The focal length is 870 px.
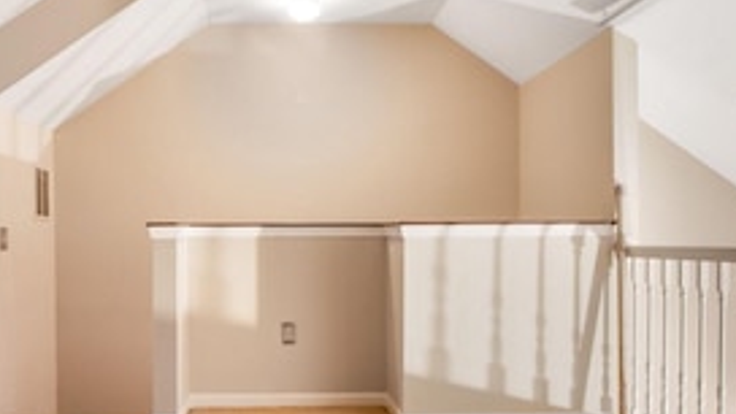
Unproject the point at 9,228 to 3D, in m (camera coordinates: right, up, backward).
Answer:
(-2.33, -0.14, -5.50)

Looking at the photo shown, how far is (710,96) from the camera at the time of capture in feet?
15.9

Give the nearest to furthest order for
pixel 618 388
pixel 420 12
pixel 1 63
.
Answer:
pixel 618 388 → pixel 1 63 → pixel 420 12

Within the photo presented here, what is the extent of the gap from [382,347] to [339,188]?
1.88 m

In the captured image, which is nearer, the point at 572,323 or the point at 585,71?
the point at 572,323

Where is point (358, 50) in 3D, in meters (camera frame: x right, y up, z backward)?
(-0.09, 1.18, -6.78)

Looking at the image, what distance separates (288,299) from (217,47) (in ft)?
8.09

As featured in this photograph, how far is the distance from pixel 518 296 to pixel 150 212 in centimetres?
318

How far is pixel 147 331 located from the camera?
21.2ft

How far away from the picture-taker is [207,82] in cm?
662

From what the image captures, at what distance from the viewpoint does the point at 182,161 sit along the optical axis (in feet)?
21.5

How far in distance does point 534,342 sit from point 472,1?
2.50 m

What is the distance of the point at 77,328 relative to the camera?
6.44 meters

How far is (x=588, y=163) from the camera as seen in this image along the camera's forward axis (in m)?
5.16

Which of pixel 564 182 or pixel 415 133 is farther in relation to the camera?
pixel 415 133

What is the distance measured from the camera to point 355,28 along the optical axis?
6.78 m

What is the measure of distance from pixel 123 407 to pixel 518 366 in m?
3.39

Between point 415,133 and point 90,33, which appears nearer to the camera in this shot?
point 90,33

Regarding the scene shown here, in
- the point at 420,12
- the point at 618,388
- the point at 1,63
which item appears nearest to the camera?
the point at 618,388

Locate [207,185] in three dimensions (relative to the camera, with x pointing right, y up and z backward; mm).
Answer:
(-1231, 156, -6581)

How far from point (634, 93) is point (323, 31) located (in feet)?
9.00

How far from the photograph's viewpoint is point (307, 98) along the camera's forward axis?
670 cm

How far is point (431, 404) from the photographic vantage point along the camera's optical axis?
4400 mm
